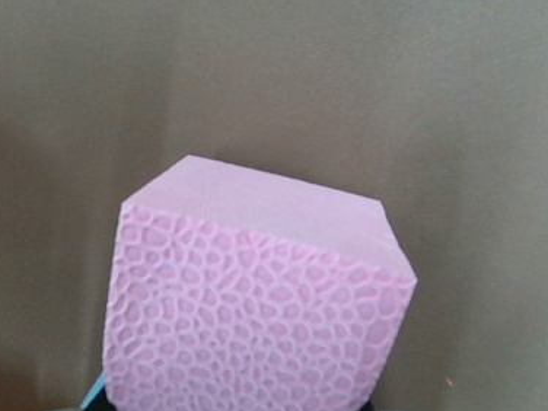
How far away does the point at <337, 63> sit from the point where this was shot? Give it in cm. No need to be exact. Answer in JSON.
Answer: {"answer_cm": 17}
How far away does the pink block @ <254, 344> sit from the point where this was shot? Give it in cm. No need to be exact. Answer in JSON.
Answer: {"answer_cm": 12}
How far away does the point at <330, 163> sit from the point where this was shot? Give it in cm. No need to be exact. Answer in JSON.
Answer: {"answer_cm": 18}
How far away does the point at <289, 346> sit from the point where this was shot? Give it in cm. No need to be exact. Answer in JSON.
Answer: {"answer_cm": 12}
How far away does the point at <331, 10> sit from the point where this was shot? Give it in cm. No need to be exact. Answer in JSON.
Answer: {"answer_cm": 17}
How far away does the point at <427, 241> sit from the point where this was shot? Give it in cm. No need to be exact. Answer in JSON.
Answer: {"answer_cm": 18}
